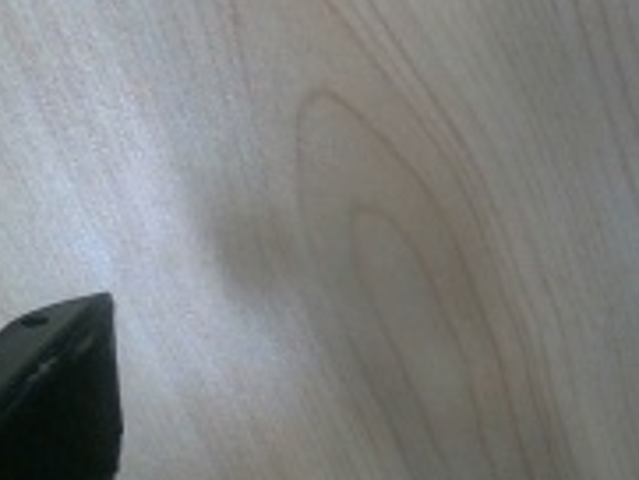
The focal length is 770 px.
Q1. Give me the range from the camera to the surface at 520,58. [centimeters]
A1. 13.6 centimeters

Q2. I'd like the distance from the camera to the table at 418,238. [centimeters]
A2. 14.2 centimeters

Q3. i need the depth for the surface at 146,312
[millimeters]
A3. 146 millimeters

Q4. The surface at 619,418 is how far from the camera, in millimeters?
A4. 145 millimeters

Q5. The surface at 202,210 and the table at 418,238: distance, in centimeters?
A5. 4.0 centimeters

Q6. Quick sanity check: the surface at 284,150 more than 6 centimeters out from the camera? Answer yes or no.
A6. Yes

